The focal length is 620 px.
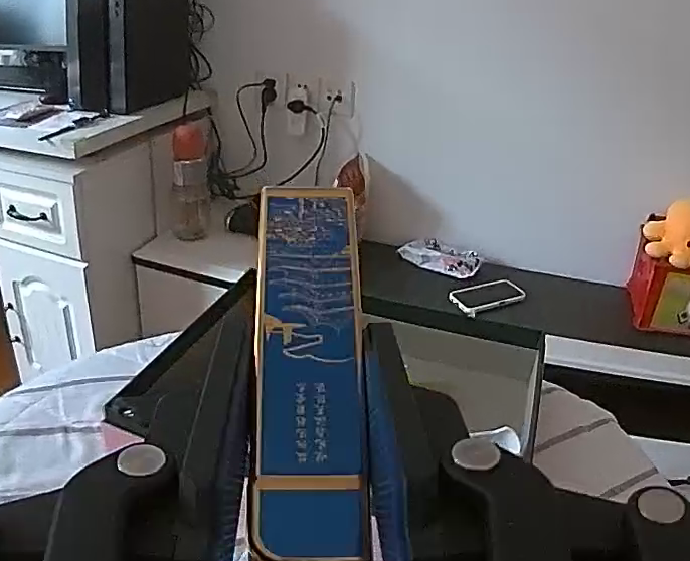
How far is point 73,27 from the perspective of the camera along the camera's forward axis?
114.5cm

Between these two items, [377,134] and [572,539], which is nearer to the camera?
[572,539]

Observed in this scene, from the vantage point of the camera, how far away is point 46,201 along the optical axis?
1.115m

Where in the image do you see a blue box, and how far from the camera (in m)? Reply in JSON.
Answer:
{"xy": [310, 384], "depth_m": 0.101}

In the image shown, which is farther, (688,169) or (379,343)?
(688,169)

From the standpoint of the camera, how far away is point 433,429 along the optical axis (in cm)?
8.8

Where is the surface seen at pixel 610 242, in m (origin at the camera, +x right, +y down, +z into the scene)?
(0.617, -0.071, 1.353)

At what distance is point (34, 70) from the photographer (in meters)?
1.517

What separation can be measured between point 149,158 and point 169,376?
0.940 m

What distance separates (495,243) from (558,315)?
0.866 feet

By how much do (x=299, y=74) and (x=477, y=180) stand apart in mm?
486

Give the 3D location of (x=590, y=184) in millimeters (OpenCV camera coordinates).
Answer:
(557, -201, 1313)

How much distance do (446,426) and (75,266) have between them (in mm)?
1209

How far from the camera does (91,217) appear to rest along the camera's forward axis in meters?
1.144

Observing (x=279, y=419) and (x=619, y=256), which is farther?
(x=619, y=256)

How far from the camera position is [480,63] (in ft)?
4.189

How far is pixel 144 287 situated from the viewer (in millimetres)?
1335

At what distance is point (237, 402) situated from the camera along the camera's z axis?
0.092 m
